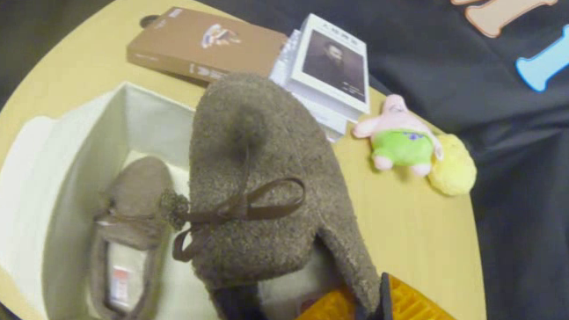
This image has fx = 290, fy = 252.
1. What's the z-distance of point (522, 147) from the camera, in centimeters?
89.6
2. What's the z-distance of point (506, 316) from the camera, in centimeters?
75.3
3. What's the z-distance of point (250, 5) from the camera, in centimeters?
74.5
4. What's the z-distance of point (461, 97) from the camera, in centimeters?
81.6
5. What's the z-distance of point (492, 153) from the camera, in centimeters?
96.3
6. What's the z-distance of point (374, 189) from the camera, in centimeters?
56.9
